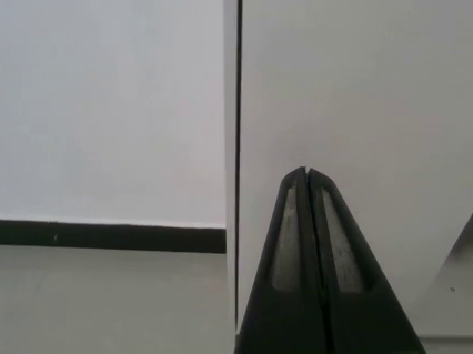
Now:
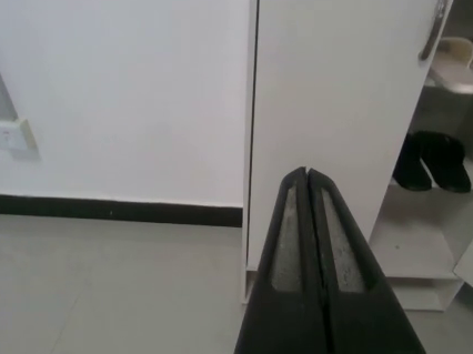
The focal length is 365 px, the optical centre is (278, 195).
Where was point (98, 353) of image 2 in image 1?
out of view
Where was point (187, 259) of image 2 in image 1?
[154, 296]
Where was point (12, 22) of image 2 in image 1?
out of view
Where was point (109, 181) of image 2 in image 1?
[54, 198]
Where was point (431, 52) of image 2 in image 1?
out of view
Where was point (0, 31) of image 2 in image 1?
out of view
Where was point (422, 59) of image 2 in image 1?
out of view
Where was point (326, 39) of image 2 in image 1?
out of view
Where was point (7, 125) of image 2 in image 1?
out of view
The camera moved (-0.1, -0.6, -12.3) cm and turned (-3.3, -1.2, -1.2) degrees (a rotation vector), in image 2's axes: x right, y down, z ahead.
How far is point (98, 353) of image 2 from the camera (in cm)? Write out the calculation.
In image 1: out of view, so can't triangulate
Estimated depth ≈ 46.5 cm
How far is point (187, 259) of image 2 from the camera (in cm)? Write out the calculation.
In image 1: (154, 296)
Lens distortion: small
With the camera's turn undone = (154, 296) rotated by (3.3, 1.2, 1.2) degrees = (162, 271)
Disparity in x = 162 − 187 = -25 px
Pixels from centre = 162 − 278 = -116 px
Depth = (focal length × move right − pixels from centre × move ahead) ÷ disparity = (365 × (-0.1) − (-116) × (-12.3)) ÷ (-25) = (-36.5 − 1426.8) ÷ (-25) = -1463.3 ÷ (-25) = 58.5 cm
